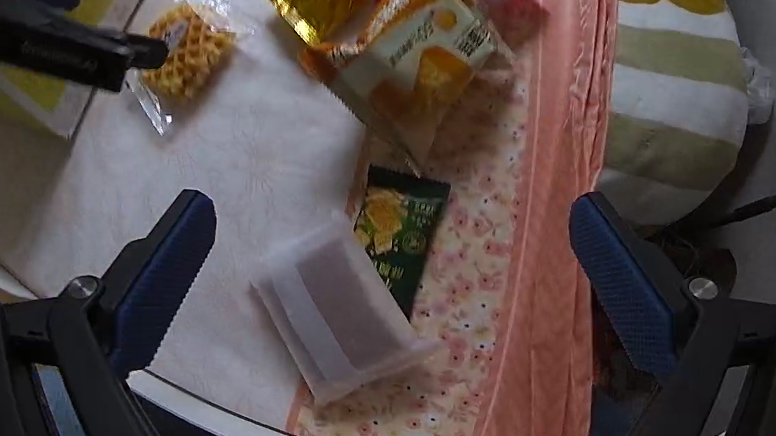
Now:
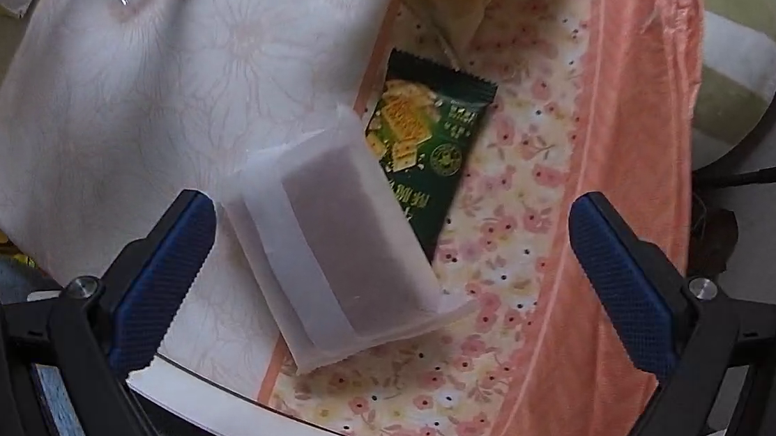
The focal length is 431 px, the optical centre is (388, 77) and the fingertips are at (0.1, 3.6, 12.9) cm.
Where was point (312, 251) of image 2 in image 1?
[319, 311]
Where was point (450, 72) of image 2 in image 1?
[414, 179]
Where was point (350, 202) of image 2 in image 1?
[344, 276]
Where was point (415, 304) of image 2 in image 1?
[398, 346]
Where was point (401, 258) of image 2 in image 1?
[385, 314]
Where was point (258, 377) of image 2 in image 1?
[285, 411]
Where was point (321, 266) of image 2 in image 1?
[326, 321]
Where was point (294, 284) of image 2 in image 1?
[308, 336]
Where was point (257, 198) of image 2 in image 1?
[278, 278]
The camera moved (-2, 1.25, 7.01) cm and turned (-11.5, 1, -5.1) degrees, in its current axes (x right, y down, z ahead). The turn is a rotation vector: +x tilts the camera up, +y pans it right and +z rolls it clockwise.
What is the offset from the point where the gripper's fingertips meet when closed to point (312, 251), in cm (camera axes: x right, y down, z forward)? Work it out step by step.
In image 1: (319, 311)
Lens distortion: too large to triangulate
Estimated depth ≈ 14.8 cm
Right of the camera ≈ -2.8 cm
Down from the camera ≈ 6.4 cm
Offset = (right, down, depth) - fingertips = (-2.8, 6.4, 14.8) - (0.1, 3.6, 12.9) = (-2.9, 2.8, 1.9) cm
Would closing now pinch that exact spot? no
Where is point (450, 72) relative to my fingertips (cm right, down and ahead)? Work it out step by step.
In image 1: (414, 179)
Lens distortion: small
Without the rotation = (414, 179) rotated by (11.5, -1, 5.1) degrees = (401, 92)
Parallax in x = 401 - 450 = -49 px
Pixels from centre = 401 - 388 = 13 px
Depth = (focal length × move right - pixels from centre × move ahead) / parallax = (431 × (-2) - 13 × 7.01) / (-49) = (-862 - 91.13) / (-49) = -953.13 / (-49) = 19.5 cm
Right of the camera = (x - centre x) × depth / focal length = (450 - 388) × 19.5 / 431 = 2.8 cm
Down from the camera = (y - centre y) × depth / focal length = (72 - 77) × 19.5 / 431 = -0.2 cm
Offset = (right, down, depth) - fingertips = (2.8, -0.2, 19.5) - (0.1, 3.6, 12.9) = (2.7, -3.8, 6.6) cm
Would closing now pinch that exact spot? no
